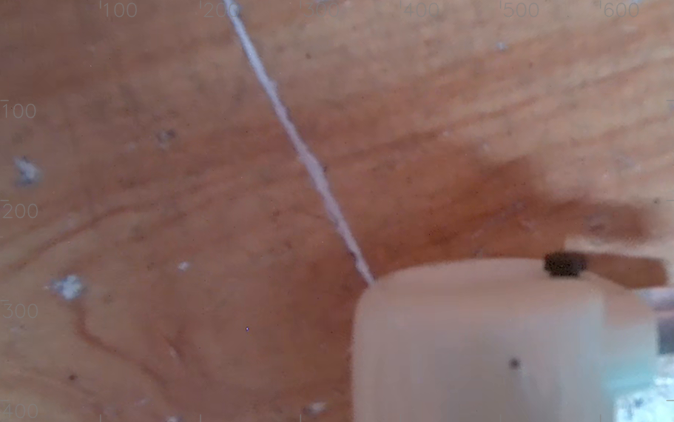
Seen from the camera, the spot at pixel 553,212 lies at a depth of 78 millimetres.
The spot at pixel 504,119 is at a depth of 78 millimetres.
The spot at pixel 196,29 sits 88 millimetres from the camera.
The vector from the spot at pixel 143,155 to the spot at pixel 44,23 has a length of 22 millimetres.
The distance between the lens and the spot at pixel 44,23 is 94 millimetres.
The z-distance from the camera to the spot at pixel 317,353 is 91 millimetres.
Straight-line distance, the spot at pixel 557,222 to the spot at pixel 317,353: 47 millimetres.
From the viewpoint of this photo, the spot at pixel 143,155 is 93 millimetres away.
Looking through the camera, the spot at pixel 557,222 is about 78 millimetres away.
